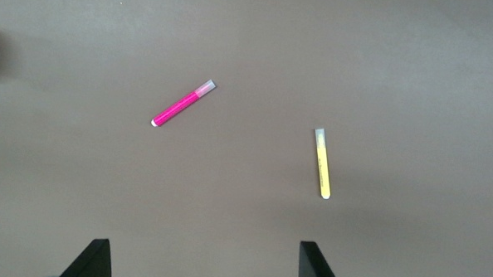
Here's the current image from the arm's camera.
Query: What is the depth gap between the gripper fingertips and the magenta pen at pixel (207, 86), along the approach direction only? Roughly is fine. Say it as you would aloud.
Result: forty-two centimetres
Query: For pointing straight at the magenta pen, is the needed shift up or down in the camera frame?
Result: up
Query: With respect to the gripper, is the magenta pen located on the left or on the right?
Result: left
